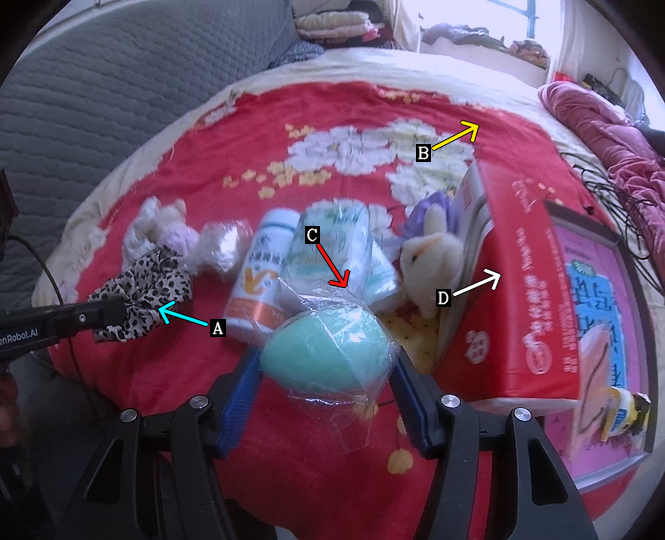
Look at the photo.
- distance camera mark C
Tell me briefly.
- Measured from the camera, mark C is 15.5 cm away.
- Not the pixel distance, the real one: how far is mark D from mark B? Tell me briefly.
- The vector from mark D to mark B has a length of 46.0 cm.
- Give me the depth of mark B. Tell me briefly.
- The range from the camera to mark B is 37.8 cm.
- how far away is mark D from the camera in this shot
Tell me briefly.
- The camera sees mark D at a depth of 11.4 cm.
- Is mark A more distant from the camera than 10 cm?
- Yep
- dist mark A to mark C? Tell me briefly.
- From mark A to mark C it is 13.2 cm.
